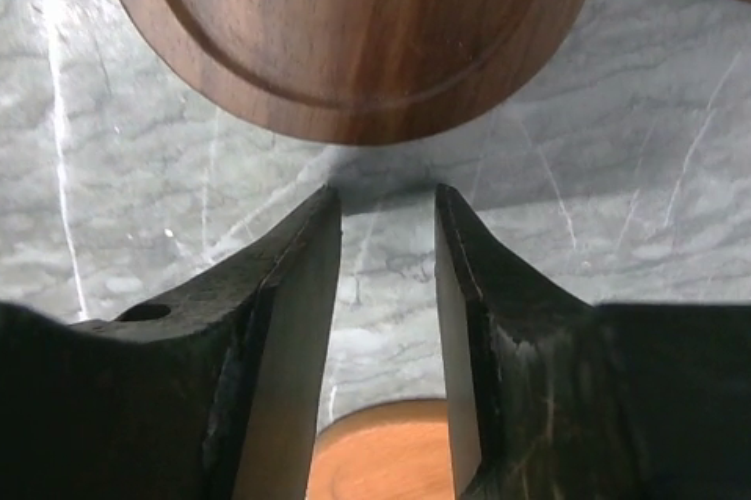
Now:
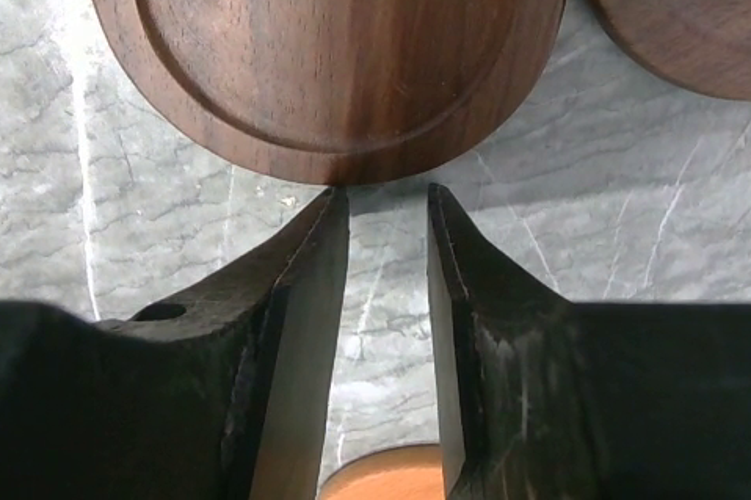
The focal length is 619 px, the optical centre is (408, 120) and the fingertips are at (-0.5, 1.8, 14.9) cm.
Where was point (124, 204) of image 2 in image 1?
[101, 120]
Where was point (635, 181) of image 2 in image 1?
[663, 104]
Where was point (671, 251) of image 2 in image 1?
[696, 186]
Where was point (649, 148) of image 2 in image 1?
[681, 65]
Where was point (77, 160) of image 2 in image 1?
[48, 67]
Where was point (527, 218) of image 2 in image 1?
[543, 145]
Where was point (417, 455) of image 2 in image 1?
[413, 410]
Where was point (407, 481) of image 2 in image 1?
[402, 436]
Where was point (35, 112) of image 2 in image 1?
out of view
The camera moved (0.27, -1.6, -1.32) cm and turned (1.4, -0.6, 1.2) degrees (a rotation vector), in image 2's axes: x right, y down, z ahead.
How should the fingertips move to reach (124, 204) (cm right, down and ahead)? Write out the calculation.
In image 1: (101, 120)
Lens distortion: small
Without the rotation = (101, 120) rotated by (-1.4, 0.6, -1.2) degrees = (109, 141)
Parallax in y = 141 - 204 = -63 px
Pixels from centre = 141 - 120 = 21 px
Depth = (focal length * move down - pixels from centre * move ahead) / parallax = (619 * (-1.6) - 21 * (-1.32)) / (-63) = (-990.4 - (-27.72)) / (-63) = -962.68 / (-63) = 15.3 cm
Right of the camera = (x - centre x) * depth / focal length = (124 - 408) * 15.3 / 619 = -7.0 cm
Down from the camera = (y - centre y) * depth / focal length = (204 - 120) * 15.3 / 619 = 2.1 cm
From the fingertips = (right, down, depth) - fingertips = (-7.0, 2.1, 15.3) - (-0.5, 1.8, 14.9) = (-6.5, 0.3, 0.4) cm
Between the fingers? no
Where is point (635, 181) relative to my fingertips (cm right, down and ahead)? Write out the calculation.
In image 1: (663, 104)
Lens distortion: small
Without the rotation = (663, 104) rotated by (-1.4, 0.6, -1.2) degrees = (670, 114)
Parallax in y = 114 - 181 = -67 px
Pixels from centre = 114 - 120 = -6 px
Depth = (focal length * move down - pixels from centre * move ahead) / parallax = (619 * (-1.6) - (-6) * (-1.32)) / (-67) = (-990.4 - 7.92) / (-67) = -998.32 / (-67) = 14.9 cm
Right of the camera = (x - centre x) * depth / focal length = (635 - 408) * 14.9 / 619 = 5.5 cm
Down from the camera = (y - centre y) * depth / focal length = (181 - 120) * 14.9 / 619 = 1.5 cm
From the fingertips = (right, down, depth) - fingertips = (5.5, 1.5, 14.9) - (-0.5, 1.8, 14.9) = (6.0, -0.3, 0.0) cm
Between the fingers? no
